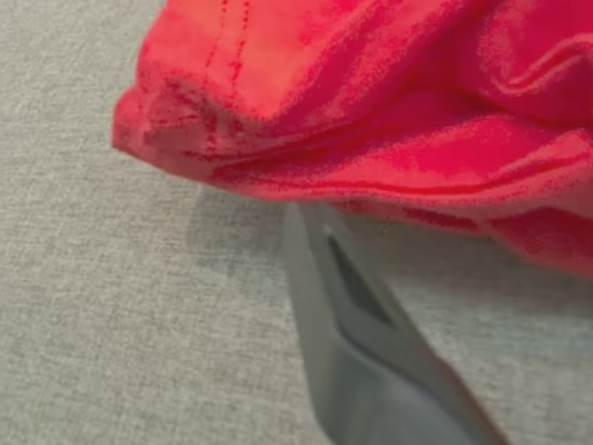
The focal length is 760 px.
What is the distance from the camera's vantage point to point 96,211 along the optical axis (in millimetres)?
214

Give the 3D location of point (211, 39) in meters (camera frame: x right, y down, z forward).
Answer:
(-0.016, -0.036, 0.151)

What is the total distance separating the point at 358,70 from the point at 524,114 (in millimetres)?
27

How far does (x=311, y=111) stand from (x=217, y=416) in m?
0.07

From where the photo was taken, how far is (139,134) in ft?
0.51

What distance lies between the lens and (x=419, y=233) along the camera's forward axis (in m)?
0.18

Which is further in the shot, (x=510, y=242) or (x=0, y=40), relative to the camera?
(x=0, y=40)

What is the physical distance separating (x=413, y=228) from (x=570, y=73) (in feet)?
0.20

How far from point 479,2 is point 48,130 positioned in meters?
0.16

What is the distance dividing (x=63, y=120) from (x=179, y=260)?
0.08 meters

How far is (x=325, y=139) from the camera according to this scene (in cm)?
14.4

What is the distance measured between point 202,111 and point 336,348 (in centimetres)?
7.0

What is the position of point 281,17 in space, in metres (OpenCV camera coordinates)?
(-0.003, -0.040, 0.150)

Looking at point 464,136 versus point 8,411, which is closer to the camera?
point 464,136

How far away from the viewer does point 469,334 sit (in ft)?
0.53

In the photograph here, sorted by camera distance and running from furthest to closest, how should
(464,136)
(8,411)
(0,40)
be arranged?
(0,40) > (8,411) > (464,136)

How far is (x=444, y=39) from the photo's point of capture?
0.13 m

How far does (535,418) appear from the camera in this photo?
151 millimetres

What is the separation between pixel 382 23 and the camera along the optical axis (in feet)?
0.44

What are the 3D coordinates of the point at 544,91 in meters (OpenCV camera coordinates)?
(0.037, -0.020, 0.127)

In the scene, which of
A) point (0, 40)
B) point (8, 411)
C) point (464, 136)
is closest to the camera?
point (464, 136)

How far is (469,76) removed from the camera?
5.29 inches
